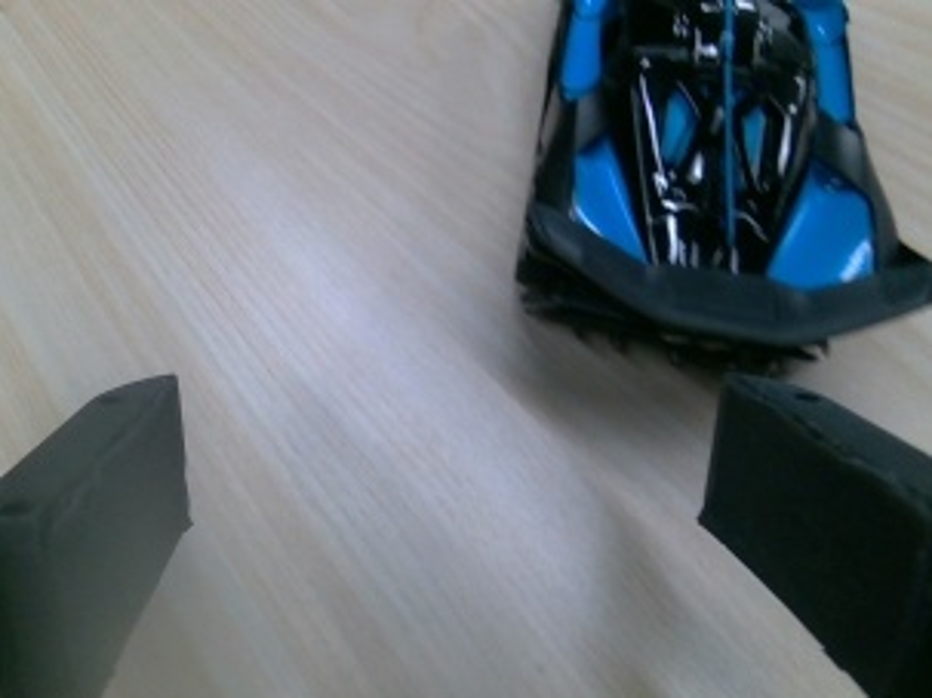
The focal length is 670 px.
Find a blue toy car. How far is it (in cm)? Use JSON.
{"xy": [712, 238], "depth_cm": 12.0}
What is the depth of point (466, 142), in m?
0.17
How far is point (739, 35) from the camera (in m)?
0.14
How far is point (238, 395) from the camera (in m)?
0.14
